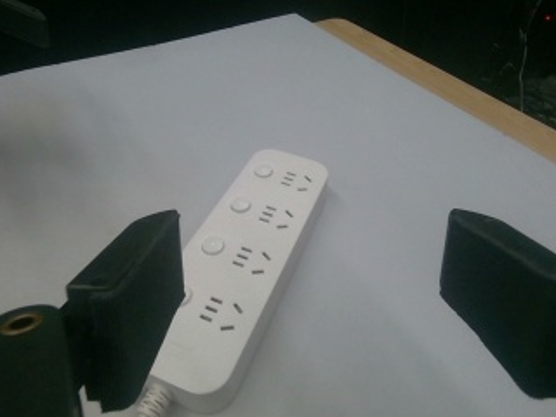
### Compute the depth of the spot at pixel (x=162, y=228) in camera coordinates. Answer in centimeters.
8.5

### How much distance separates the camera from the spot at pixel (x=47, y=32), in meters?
0.285

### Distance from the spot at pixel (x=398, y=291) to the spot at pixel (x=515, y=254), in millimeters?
215

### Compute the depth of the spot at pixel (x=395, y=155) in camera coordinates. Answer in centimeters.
39.1

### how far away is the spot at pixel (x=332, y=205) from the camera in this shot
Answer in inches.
13.2

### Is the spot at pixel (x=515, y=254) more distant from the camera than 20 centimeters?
No.

